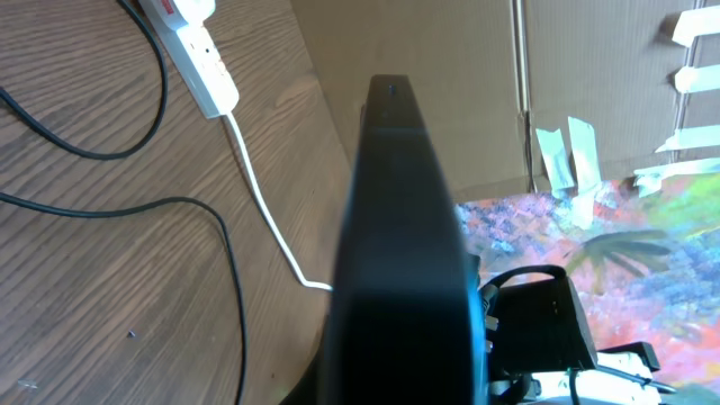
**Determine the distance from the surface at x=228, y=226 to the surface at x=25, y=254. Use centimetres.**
21.8 centimetres

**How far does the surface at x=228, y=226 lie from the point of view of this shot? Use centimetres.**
Close to 45.4 centimetres.

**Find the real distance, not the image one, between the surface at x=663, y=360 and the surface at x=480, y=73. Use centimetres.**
Looks like 121.7 centimetres.

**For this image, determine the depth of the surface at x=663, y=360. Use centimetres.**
The depth is 124.1 centimetres.

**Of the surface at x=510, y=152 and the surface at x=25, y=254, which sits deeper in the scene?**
My answer is the surface at x=510, y=152.

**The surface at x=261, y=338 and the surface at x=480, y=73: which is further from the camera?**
My answer is the surface at x=480, y=73.

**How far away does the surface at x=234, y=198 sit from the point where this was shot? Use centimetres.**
Maybe 47.5 centimetres.

